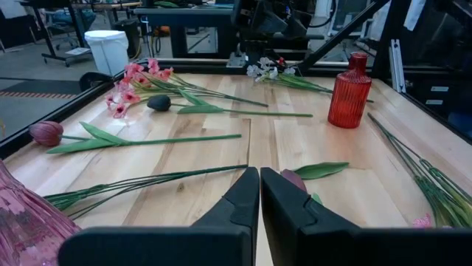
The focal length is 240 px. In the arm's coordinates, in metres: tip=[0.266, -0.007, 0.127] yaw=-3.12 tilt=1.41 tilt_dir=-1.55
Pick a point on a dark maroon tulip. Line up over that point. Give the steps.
Dark maroon tulip: at (46, 130)
Where the gripper would land: below the image
Error right in the image ≈ -0.304 m
Error up in the image ≈ 0.235 m
Image right, in the arm's axes = (cos(yaw), sin(yaw)) = (cos(-3.12), sin(-3.12)) = (-1.000, -0.022)
Image up, in the arm's axes = (-sin(yaw), cos(yaw)) = (0.022, -1.000)
Move = error right * image right + error up * image up = -0.304 * (-1.000, -0.022) + 0.235 * (0.022, -1.000) = (0.309, -0.228) m
Goal = tip + move = (0.266, -0.007) + (0.309, -0.228) = (0.575, -0.235) m
Distance to move = sqrt(0.309^2 + (-0.228)^2) = 0.384 m
Lined up to begin with (within 0.02 m)? 0.384 >= 0.02, so no
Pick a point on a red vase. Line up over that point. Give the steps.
Red vase: at (352, 83)
Where the gripper would land: below the image
Error right in the image ≈ 0.182 m
Error up in the image ≈ 0.302 m
Image right, in the arm's axes = (cos(yaw), sin(yaw)) = (cos(-3.12), sin(-3.12)) = (-1.000, -0.022)
Image up, in the arm's axes = (-sin(yaw), cos(yaw)) = (0.022, -1.000)
Move = error right * image right + error up * image up = 0.182 * (-1.000, -0.022) + 0.302 * (0.022, -1.000) = (-0.175, -0.306) m
Goal = tip + move = (0.266, -0.007) + (-0.175, -0.306) = (0.091, -0.313) m
Distance to move = sqrt((-0.175)^2 + (-0.306)^2) = 0.353 m
Lined up to begin with (within 0.02 m)? 0.353 >= 0.02, so no
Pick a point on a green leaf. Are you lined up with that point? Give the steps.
Green leaf: at (91, 144)
Where the gripper would land: below the image
Error right in the image ≈ -0.240 m
Error up in the image ≈ 0.231 m
Image right, in the arm's axes = (cos(yaw), sin(yaw)) = (cos(-3.12), sin(-3.12)) = (-1.000, -0.022)
Image up, in the arm's axes = (-sin(yaw), cos(yaw)) = (0.022, -1.000)
Move = error right * image right + error up * image up = -0.240 * (-1.000, -0.022) + 0.231 * (0.022, -1.000) = (0.245, -0.226) m
Goal = tip + move = (0.266, -0.007) + (0.245, -0.226) = (0.511, -0.233) m
Distance to move = sqrt(0.245^2 + (-0.226)^2) = 0.333 m
Lined up (within 0.02 m)? 0.333 >= 0.02, so no
